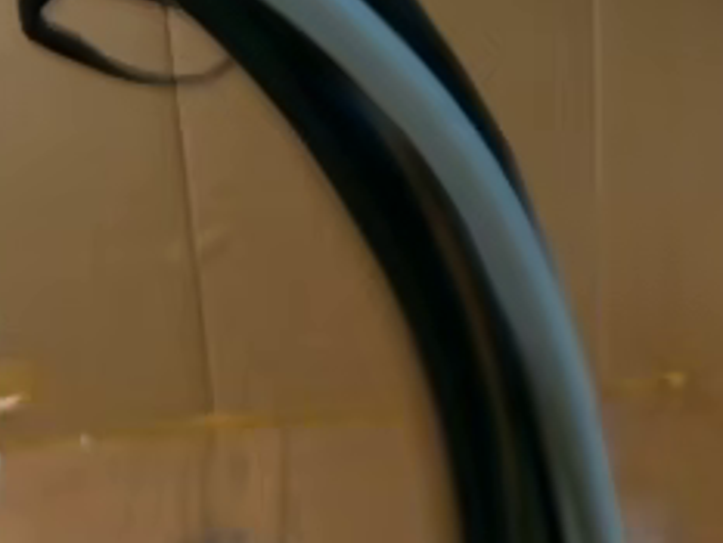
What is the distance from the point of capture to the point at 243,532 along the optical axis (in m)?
0.768

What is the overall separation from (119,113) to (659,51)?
493 millimetres

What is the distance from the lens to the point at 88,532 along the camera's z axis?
0.787m

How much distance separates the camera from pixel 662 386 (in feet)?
3.267

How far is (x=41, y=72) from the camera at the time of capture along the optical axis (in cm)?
89.0

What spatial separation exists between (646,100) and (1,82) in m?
0.581

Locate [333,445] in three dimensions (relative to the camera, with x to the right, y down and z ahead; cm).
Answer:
(-2.4, 15.7, 91.1)

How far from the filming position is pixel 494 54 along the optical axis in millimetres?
913

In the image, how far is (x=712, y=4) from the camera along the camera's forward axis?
0.916 m

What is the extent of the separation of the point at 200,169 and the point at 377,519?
35.5cm

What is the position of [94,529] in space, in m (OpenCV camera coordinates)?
(-0.208, 0.202, 0.792)

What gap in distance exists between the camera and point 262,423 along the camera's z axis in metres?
0.972

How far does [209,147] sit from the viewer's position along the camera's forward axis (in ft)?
2.997

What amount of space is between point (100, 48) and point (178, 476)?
37.9 centimetres

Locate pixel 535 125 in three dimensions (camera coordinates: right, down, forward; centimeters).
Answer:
(16.2, -13.5, 93.0)

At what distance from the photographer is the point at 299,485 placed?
2.750 feet

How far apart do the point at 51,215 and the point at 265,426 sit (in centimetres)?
27.7

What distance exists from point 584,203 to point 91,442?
519 millimetres
